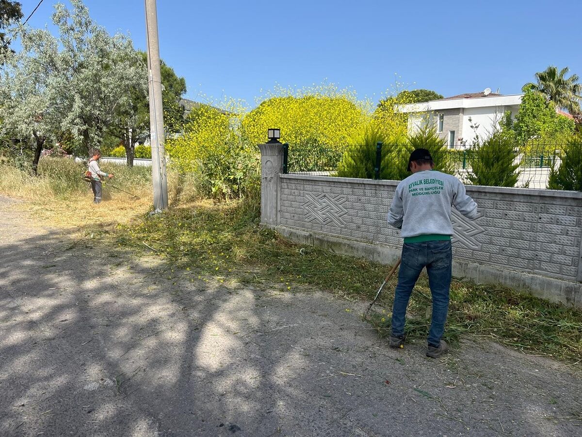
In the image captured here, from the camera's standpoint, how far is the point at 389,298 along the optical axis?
4.80 meters

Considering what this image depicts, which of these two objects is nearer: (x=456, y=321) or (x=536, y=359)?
(x=536, y=359)

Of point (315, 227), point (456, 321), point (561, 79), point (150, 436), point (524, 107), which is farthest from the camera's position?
point (561, 79)

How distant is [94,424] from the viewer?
8.22ft

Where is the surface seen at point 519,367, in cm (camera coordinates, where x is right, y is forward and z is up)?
(185, 336, -121)

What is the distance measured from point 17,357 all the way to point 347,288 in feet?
11.3

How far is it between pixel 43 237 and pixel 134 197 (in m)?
4.62

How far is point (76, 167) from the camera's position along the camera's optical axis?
1588 centimetres

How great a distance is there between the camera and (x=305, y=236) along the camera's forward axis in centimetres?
705

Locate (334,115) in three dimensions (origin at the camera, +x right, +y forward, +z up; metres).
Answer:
(1.64, 15.46, 3.83)

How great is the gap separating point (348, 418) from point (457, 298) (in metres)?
2.63

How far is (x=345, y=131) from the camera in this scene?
14133mm

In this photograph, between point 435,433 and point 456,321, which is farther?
point 456,321

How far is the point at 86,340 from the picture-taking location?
11.9 feet

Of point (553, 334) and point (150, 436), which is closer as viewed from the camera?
point (150, 436)

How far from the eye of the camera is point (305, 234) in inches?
277

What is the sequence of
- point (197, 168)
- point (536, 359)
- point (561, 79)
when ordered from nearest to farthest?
point (536, 359), point (197, 168), point (561, 79)

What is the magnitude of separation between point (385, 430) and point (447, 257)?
1.46 meters

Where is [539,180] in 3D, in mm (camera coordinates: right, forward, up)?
(3170, 5289, 486)

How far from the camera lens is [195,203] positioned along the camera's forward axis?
10703mm

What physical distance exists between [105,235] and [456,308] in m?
6.32

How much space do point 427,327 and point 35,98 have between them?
1300cm

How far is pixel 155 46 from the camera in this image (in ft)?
30.2
